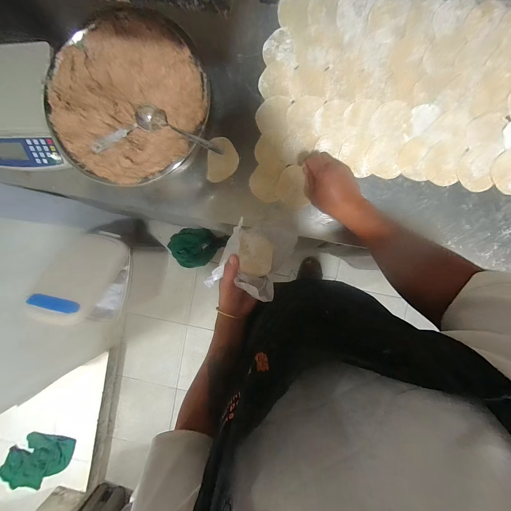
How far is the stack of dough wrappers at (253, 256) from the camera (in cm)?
44.6
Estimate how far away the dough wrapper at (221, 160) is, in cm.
49.8
